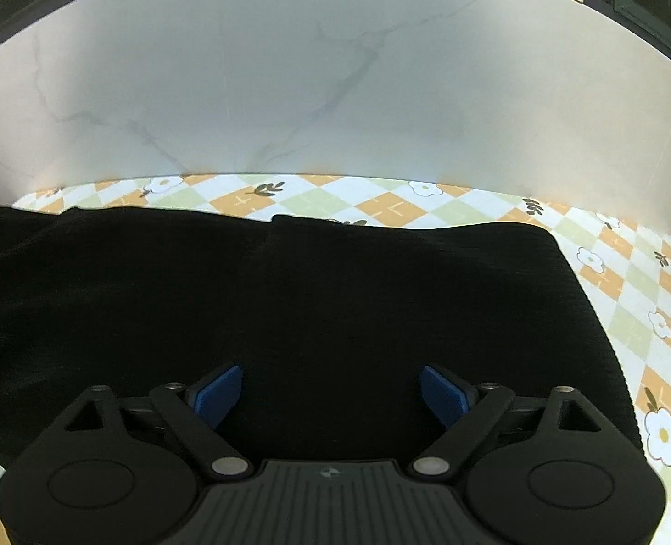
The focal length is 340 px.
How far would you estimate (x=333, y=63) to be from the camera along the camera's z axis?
1.014ft

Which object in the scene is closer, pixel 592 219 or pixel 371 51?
pixel 371 51

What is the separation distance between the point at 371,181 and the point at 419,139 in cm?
7.5

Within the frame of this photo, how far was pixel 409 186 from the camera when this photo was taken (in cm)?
37.8

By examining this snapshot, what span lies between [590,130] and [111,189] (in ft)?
2.129

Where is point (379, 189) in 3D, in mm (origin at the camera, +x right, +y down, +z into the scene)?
(50, -93, 371)

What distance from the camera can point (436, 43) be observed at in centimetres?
28.4

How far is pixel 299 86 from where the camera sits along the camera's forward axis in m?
0.328

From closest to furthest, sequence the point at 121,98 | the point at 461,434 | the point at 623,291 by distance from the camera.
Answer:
the point at 461,434, the point at 623,291, the point at 121,98

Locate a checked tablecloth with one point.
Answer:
(626, 302)

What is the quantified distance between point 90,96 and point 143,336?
1.273ft

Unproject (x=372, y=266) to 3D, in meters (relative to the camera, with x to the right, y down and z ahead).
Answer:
(0.021, -0.004, 0.193)

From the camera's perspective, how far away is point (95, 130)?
355 mm

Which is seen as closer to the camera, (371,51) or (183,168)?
(371,51)

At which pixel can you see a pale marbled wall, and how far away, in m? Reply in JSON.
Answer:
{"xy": [332, 95], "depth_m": 0.334}

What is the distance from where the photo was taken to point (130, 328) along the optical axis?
15.6 cm

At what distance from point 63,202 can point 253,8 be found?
384mm

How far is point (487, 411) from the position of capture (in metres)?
0.076

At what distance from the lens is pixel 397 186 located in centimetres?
37.8
